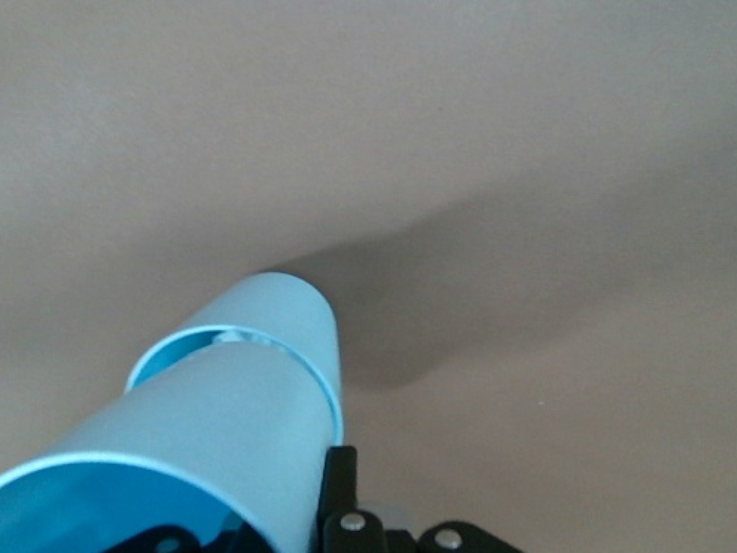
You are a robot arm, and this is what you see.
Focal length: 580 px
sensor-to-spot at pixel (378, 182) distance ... 24.0 cm
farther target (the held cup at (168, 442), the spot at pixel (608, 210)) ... the spot at pixel (608, 210)
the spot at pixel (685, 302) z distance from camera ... 25.3 cm
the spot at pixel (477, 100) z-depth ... 22.8 cm
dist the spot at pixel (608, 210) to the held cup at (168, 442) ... 19.8 cm
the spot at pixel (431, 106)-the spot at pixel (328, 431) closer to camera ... the spot at pixel (328, 431)
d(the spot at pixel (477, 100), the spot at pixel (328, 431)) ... 14.1 cm
